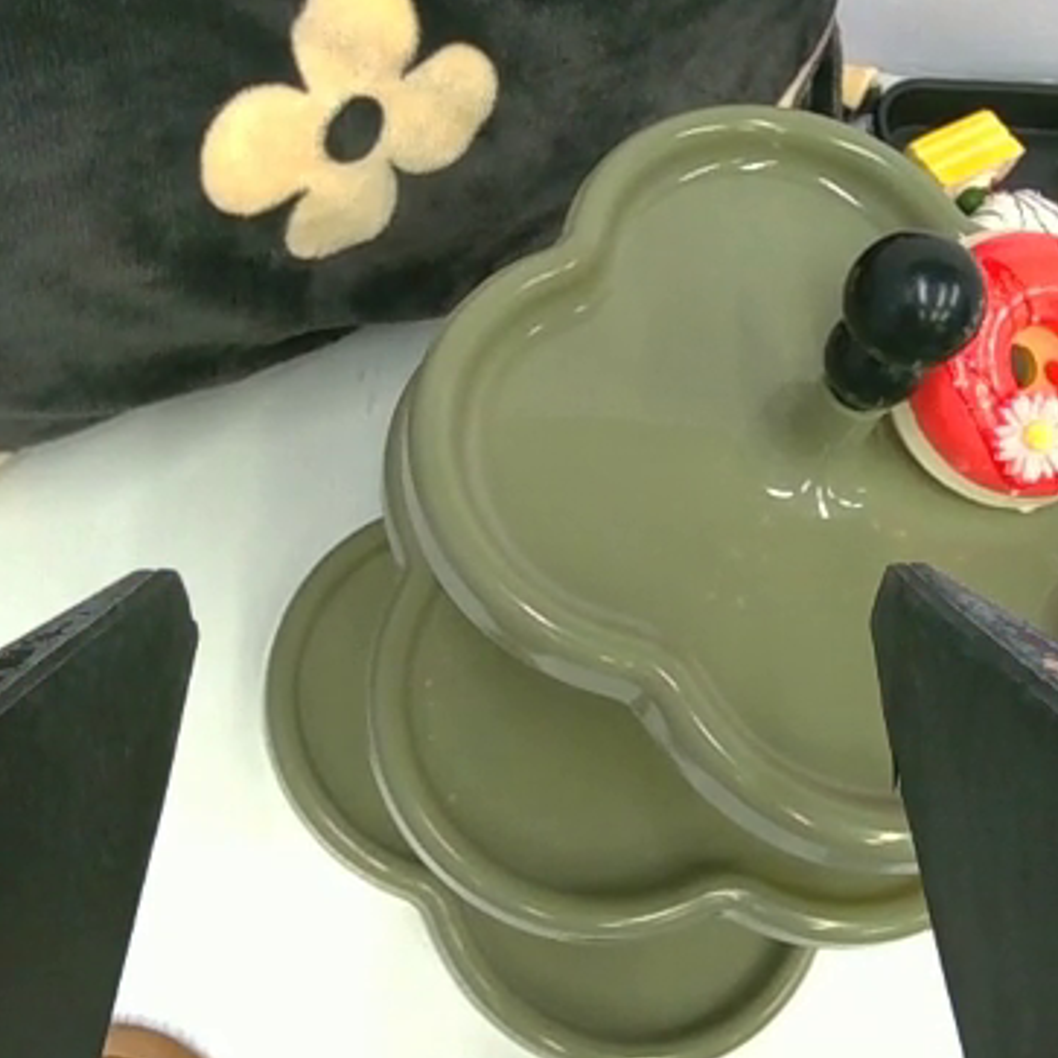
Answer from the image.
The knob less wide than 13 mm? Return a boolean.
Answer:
False
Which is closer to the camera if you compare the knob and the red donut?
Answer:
knob
